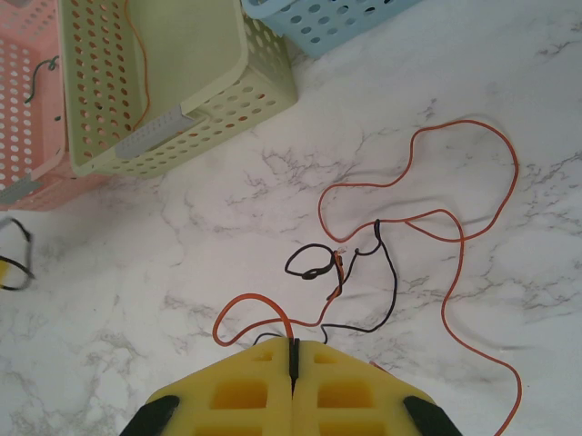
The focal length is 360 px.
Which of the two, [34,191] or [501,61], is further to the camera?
[34,191]

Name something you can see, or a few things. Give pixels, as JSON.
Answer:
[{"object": "red-orange cable", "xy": [473, 122]}, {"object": "black cable", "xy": [396, 282]}]

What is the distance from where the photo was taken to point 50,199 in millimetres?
455

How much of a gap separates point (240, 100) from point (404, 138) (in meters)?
0.125

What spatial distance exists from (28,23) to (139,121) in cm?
28.8

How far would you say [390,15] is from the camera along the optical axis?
0.266 metres

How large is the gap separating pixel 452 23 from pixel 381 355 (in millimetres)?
237

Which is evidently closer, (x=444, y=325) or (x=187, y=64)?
(x=444, y=325)

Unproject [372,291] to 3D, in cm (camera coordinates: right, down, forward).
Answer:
(5.9, 5.1, 25.9)

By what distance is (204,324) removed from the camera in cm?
33.7

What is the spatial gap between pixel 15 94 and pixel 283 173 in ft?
1.508

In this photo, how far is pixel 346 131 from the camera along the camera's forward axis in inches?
11.04

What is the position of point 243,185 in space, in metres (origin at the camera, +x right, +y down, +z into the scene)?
(-0.044, -0.032, 0.328)

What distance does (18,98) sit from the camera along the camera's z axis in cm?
51.1

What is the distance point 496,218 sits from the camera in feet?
0.707

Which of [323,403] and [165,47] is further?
[165,47]

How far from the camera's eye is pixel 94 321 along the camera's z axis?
1.398 ft

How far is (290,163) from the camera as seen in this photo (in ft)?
0.998
